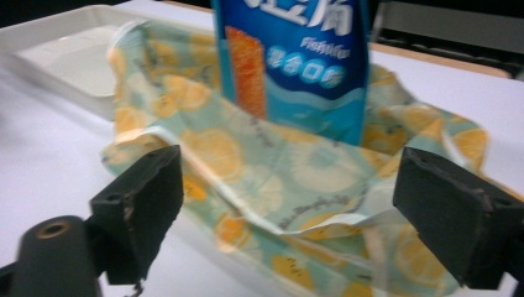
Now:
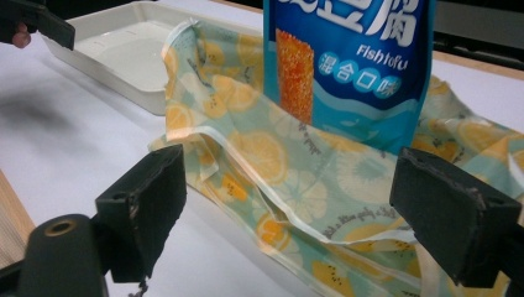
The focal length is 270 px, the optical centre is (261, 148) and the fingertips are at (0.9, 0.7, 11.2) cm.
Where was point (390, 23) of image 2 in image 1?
[328, 14]
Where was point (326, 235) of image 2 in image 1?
[281, 227]
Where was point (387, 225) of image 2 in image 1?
[337, 211]
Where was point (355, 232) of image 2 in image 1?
[309, 221]
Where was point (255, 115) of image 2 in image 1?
[208, 113]
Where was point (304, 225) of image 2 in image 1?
[259, 219]
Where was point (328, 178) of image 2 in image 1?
[282, 171]
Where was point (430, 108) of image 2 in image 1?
[380, 97]
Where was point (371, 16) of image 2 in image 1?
[312, 8]
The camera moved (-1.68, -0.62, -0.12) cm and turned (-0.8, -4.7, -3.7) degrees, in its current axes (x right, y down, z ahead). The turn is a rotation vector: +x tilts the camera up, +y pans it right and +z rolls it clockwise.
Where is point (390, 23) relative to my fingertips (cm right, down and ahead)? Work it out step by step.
Same point in image 1: (328, 14)
Lens distortion: small
Without the rotation = (328, 14) rotated by (0.8, 4.7, 3.7) degrees = (362, 11)
Parallax in x = 362 - 390 = -28 px
Pixels from centre = 362 - 261 = 101 px
Depth = (focal length * move right - pixels from centre * move ahead) / parallax = (270 * (-1.68) - 101 * (-0.12)) / (-28) = (-453.6 - (-12.12)) / (-28) = -441.48 / (-28) = 15.8 cm
Right of the camera ≈ 7.7 cm
Down from the camera ≈ -7.4 cm
From the fingertips = (right, down, depth) - fingertips = (7.7, -7.4, 15.8) - (0.9, 0.7, 11.2) = (6.8, -8.1, 4.6) cm
Would closing now pinch that exact spot? no
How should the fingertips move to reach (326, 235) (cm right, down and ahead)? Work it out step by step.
Same point in image 1: (281, 227)
Lens distortion: small
Without the rotation = (281, 227) rotated by (0.8, 4.7, 3.7) degrees = (298, 225)
Parallax in x = 298 - 326 = -28 px
Pixels from centre = 298 - 261 = 37 px
Depth = (focal length * move right - pixels from centre * move ahead) / parallax = (270 * (-1.68) - 37 * (-0.12)) / (-28) = (-453.6 - (-4.44)) / (-28) = -449.16 / (-28) = 16.0 cm
Right of the camera = (x - centre x) * depth / focal length = (326 - 261) * 16.0 / 270 = 3.9 cm
Down from the camera = (y - centre y) * depth / focal length = (235 - 148) * 16.0 / 270 = 5.2 cm
From the fingertips = (right, down, depth) - fingertips = (3.9, 5.2, 16.0) - (0.9, 0.7, 11.2) = (3.0, 4.5, 4.8) cm
Would closing now pinch that exact spot? no
